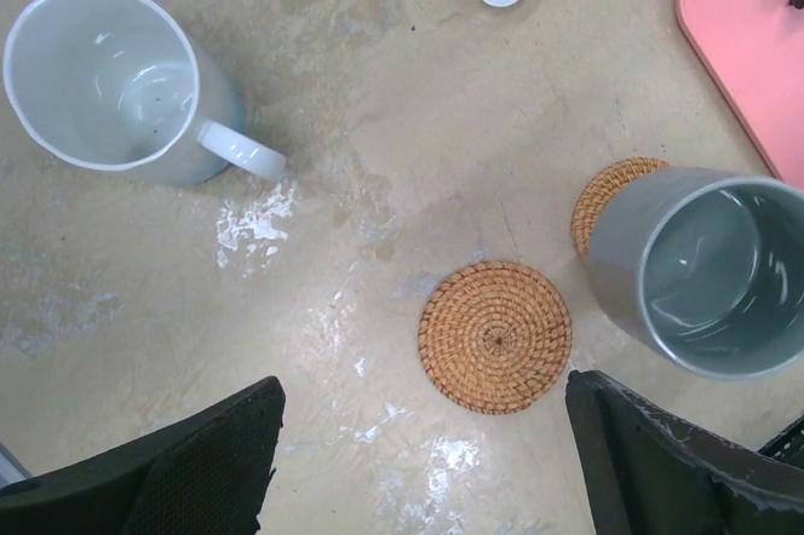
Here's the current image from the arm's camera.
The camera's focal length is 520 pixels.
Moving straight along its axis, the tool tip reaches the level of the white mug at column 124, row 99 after 22.7 cm.
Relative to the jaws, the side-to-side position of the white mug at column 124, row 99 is 20.4 cm left.
